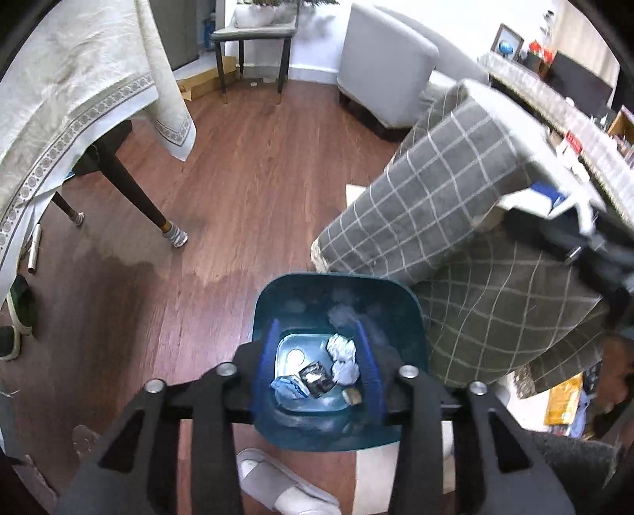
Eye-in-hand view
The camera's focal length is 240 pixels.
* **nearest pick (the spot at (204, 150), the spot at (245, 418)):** The spot at (245, 418).
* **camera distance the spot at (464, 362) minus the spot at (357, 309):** -19 cm.
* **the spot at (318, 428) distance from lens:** 42 cm.
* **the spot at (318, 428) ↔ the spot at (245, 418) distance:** 46 cm.
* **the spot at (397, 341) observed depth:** 36 cm.
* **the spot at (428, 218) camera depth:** 27 cm.
